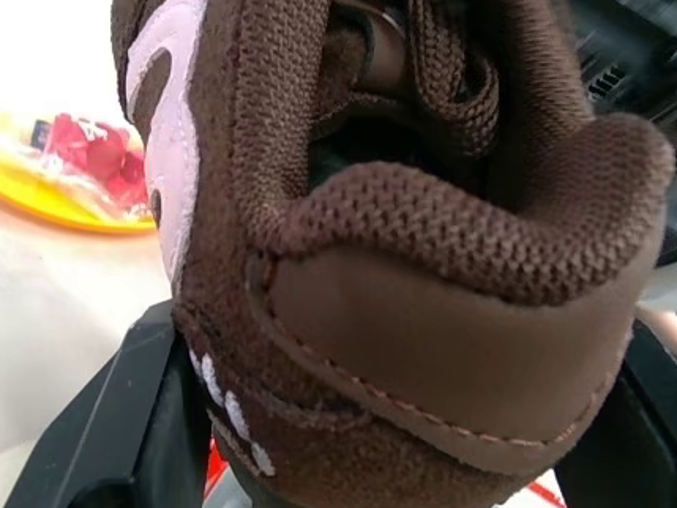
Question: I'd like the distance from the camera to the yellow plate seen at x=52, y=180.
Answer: The distance from the camera to the yellow plate seen at x=52, y=180 is 0.464 m.

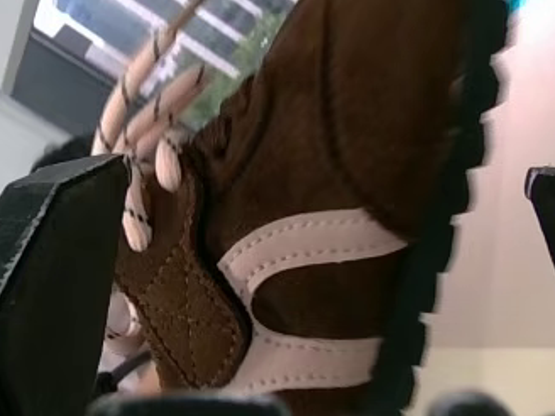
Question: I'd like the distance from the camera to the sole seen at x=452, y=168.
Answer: The distance from the camera to the sole seen at x=452, y=168 is 0.125 m.

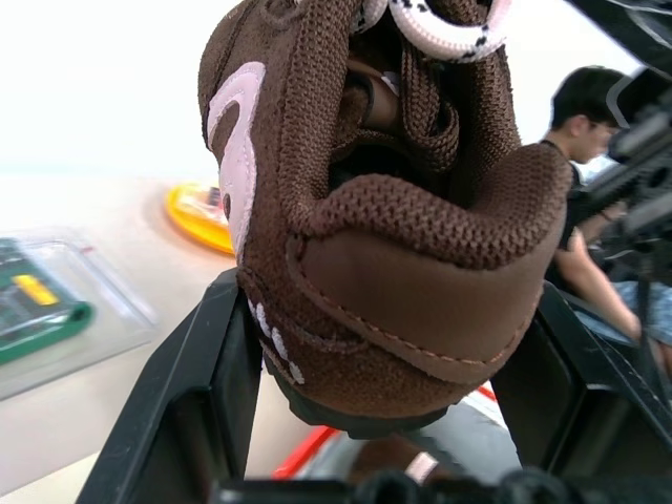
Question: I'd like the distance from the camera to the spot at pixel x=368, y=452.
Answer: The distance from the camera to the spot at pixel x=368, y=452 is 0.255 m.

